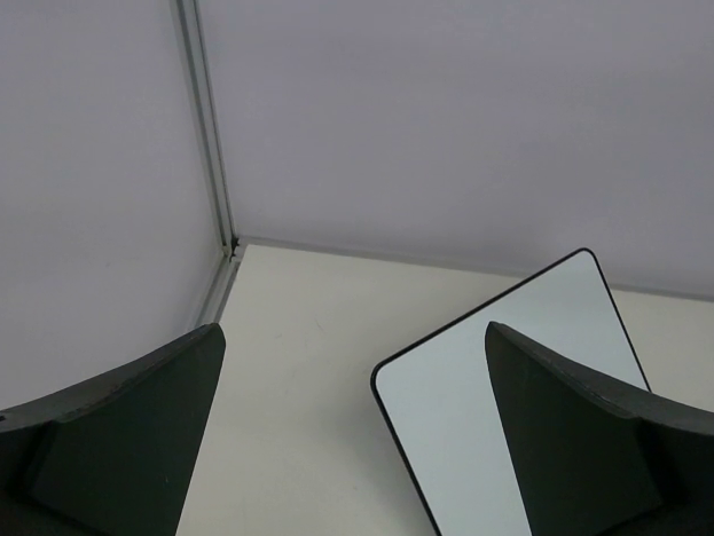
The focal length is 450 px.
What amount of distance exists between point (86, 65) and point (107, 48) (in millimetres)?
46

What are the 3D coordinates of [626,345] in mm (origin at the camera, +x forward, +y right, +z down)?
(656, 398, 114)

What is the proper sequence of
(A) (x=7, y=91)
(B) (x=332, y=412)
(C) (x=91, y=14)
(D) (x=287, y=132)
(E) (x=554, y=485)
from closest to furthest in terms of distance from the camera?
(E) (x=554, y=485) < (A) (x=7, y=91) < (C) (x=91, y=14) < (B) (x=332, y=412) < (D) (x=287, y=132)

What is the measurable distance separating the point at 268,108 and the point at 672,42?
575mm

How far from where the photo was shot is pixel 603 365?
2.080 ft

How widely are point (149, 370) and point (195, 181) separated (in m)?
0.724

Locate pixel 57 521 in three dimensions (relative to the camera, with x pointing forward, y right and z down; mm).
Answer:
(69, -47, 40)

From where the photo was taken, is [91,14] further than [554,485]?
Yes

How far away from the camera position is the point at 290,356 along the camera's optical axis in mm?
737

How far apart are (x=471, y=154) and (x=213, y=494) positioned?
0.641 metres

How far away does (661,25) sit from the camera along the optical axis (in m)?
0.574

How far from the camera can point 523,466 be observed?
114 millimetres

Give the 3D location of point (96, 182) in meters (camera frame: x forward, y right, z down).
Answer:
(0.505, -0.293, -0.096)

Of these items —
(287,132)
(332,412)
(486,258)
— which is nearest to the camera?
(332,412)

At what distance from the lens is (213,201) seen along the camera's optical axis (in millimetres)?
852

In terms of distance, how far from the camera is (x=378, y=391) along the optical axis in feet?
1.681

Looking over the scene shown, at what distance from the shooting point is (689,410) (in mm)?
73

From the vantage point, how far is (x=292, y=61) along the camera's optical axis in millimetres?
673

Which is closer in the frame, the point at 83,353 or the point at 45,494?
the point at 45,494

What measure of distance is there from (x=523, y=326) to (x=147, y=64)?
1.974 ft

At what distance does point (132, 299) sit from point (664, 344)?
0.875 metres

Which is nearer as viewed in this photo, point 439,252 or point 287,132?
point 287,132

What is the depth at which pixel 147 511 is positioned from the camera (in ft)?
0.312
